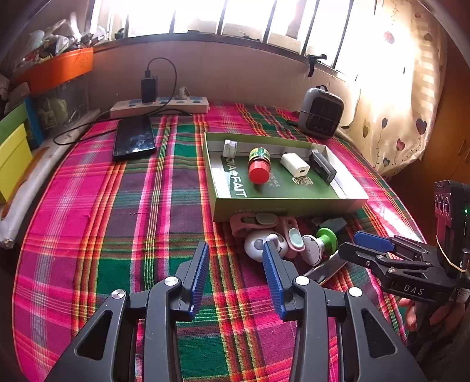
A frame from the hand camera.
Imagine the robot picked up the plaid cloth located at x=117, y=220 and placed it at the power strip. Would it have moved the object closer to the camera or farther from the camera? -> Farther
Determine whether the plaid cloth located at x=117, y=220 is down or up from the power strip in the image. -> Down
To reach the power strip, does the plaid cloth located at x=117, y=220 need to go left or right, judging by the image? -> Right
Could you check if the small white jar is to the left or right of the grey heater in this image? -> Left
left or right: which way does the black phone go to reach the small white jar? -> Right
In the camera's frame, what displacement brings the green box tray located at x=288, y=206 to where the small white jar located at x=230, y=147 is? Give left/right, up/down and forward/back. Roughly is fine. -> 3 inches left, 3 inches up, 3 inches forward
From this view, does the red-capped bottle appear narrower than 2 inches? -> Yep
